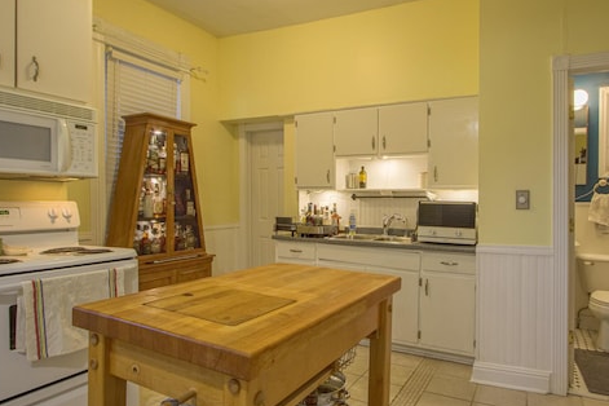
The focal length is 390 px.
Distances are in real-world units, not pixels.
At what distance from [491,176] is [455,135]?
73 centimetres

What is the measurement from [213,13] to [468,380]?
407cm

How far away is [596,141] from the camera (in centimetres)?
368

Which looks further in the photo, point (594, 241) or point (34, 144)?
point (594, 241)

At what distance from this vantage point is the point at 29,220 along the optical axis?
2.52 metres

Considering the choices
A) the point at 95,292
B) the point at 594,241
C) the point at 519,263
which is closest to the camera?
the point at 95,292

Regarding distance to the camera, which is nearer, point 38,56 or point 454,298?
point 38,56

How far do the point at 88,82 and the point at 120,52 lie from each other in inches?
46.4

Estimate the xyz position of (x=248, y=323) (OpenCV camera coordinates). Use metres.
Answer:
(-0.14, 0.31, 1.02)

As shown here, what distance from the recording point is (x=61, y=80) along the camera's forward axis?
2.52 meters

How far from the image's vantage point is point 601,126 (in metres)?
3.65

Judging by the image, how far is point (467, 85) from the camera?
10.9 ft

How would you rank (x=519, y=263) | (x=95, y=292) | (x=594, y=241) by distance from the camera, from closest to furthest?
(x=95, y=292) → (x=519, y=263) → (x=594, y=241)

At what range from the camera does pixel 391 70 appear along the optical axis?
3.71 metres

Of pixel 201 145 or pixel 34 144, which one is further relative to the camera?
pixel 201 145

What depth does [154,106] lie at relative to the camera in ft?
13.1

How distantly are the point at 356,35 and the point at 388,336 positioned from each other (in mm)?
3240

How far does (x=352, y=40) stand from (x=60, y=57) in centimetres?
253

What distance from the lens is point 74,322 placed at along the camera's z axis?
118cm

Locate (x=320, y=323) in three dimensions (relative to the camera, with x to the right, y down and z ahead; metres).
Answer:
(0.05, 0.33, 1.06)

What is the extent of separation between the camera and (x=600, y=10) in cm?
238

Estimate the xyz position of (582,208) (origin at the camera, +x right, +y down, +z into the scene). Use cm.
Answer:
(281, 6, 371)

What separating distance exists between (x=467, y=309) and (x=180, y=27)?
3.88 meters
